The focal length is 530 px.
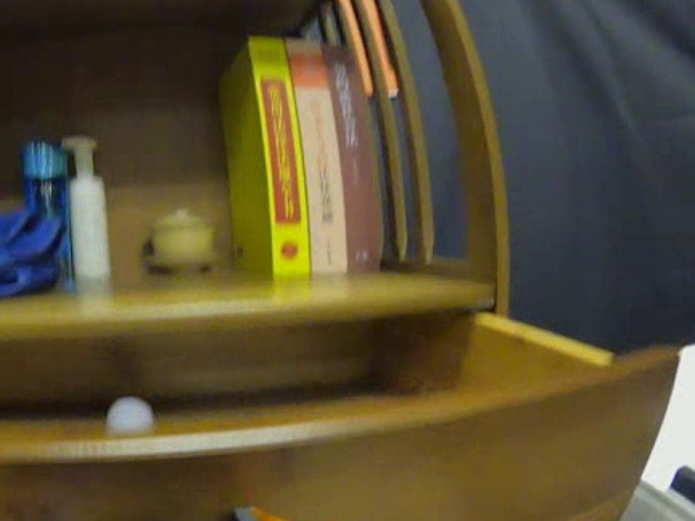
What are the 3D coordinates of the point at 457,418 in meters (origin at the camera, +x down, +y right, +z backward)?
(0.054, 0.039, -0.161)

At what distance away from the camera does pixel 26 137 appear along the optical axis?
0.556 meters

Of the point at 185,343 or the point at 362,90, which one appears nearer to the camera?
the point at 185,343

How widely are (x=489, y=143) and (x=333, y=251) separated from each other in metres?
0.218

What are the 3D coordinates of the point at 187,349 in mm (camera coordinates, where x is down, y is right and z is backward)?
(85, -131, -416)

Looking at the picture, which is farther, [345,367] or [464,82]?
[345,367]

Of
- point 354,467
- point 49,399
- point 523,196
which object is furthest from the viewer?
point 523,196

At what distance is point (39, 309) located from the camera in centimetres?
29.6

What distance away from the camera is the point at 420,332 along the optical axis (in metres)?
0.415

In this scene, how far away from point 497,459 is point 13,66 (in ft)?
2.323

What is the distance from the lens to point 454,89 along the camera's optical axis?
391 mm

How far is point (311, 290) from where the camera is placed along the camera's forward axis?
38.8 centimetres

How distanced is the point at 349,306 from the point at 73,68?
526mm

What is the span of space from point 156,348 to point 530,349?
0.291 m

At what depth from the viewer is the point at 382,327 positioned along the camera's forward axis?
47.1 cm

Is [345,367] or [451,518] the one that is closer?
[451,518]

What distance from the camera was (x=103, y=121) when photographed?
59.5 centimetres

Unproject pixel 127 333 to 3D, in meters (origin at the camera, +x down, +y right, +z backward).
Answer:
(0.048, -0.125, -0.280)

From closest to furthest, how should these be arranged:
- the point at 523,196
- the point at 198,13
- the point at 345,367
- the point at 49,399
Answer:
the point at 49,399
the point at 345,367
the point at 198,13
the point at 523,196

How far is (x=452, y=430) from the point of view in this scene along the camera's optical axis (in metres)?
0.160

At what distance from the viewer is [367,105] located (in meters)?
0.549

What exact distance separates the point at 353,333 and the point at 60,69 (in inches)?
20.41

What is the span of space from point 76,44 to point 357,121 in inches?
15.25
